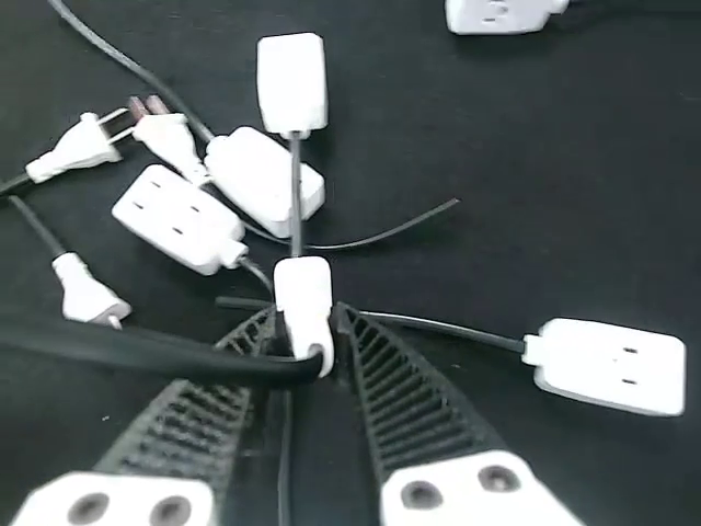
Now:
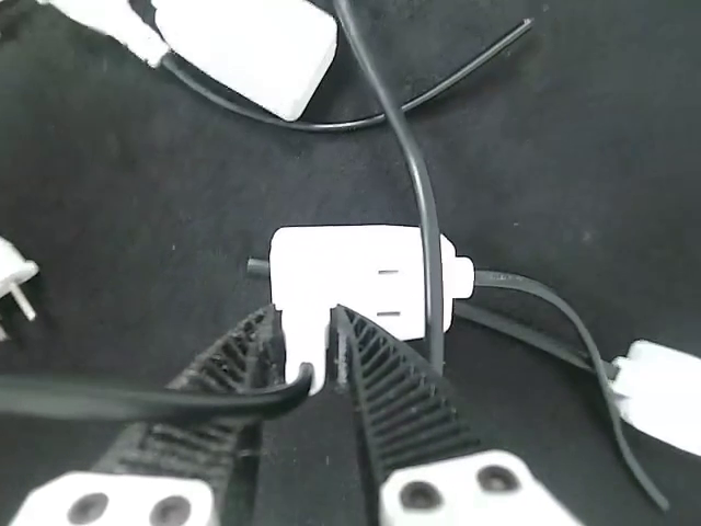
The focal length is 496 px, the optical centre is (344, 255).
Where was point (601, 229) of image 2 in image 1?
[562, 247]
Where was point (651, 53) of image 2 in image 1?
[566, 128]
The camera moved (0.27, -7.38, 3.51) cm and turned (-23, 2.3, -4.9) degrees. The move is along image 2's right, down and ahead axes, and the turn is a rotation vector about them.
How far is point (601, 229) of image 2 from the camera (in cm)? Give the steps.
Match in image 1: (562, 247)
Lens distortion: small
Corrected for the turn = (562, 247) rotated by (23, -2.3, 4.9) degrees = (564, 57)
Disparity in y = 57 - 229 = -172 px
Pixels from centre = 57 - 255 = -198 px
Depth = (focal length * move down - pixels from centre * move ahead) / disparity = (496 * (-7.38) - (-198) * 3.51) / (-172) = (-3660.48 - (-694.98)) / (-172) = -2965.5 / (-172) = 17.2 cm
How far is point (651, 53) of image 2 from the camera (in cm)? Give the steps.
Match in image 1: (566, 128)
Lens distortion: small
Corrected for the turn = (566, 128) rotated by (23, -2.3, 4.9) degrees = (606, -93)
Disparity in y = -93 - 53 = -146 px
Pixels from centre = -93 - 255 = -348 px
Depth = (focal length * move down - pixels from centre * move ahead) / disparity = (496 * (-7.38) - (-348) * 3.51) / (-146) = (-3660.48 - (-1221.48)) / (-146) = -2439 / (-146) = 16.7 cm
